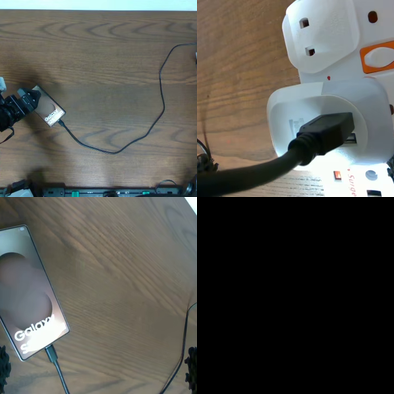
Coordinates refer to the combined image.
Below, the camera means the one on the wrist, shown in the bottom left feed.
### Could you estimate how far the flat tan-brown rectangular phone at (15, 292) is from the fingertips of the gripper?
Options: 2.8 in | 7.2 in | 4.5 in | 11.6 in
7.2 in

